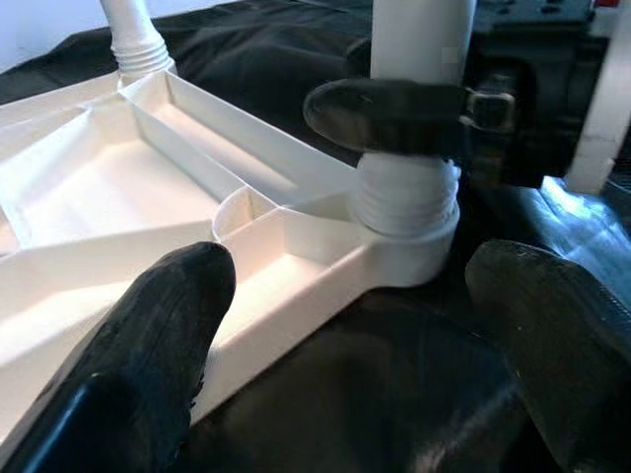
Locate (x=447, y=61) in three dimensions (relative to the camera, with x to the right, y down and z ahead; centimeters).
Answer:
(4.0, -5.5, 12.6)

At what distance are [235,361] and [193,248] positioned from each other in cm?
6.5

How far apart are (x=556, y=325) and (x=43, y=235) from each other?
248 mm

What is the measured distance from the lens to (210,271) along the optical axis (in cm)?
8.5

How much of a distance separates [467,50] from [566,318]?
91 millimetres

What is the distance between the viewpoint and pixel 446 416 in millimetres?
137

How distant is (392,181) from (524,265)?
76 mm

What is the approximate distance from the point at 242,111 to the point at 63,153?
12.3 cm

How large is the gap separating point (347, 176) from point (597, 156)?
0.099m

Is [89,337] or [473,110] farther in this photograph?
[473,110]

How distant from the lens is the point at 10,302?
0.574 feet

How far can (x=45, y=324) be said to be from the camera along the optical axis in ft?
0.574

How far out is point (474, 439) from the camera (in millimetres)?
130

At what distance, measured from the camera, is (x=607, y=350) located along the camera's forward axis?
6.0 centimetres

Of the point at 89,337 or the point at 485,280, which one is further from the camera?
the point at 485,280

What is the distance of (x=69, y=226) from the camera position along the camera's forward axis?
0.229 meters

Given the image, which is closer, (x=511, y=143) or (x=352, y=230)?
(x=511, y=143)

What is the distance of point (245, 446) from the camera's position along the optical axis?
0.449 feet

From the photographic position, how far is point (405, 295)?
0.582 ft

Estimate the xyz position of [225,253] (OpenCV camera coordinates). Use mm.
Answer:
(-22, 4, 94)

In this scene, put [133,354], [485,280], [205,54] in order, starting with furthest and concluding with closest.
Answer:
1. [205,54]
2. [485,280]
3. [133,354]

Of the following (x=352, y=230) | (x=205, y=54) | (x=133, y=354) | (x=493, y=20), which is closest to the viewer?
(x=133, y=354)

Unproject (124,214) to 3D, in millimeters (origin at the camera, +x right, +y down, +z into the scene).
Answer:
(-114, -12, 233)
